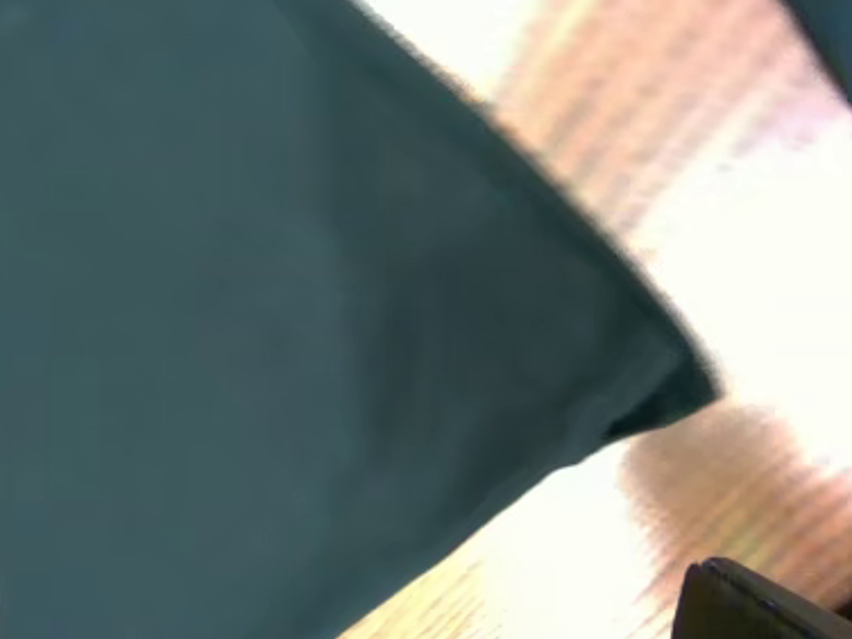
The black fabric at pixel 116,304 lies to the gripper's left.
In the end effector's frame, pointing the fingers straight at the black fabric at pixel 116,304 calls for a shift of 7.4 centimetres to the left and 2.5 centimetres down.
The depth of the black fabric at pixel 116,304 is 24.7 centimetres.
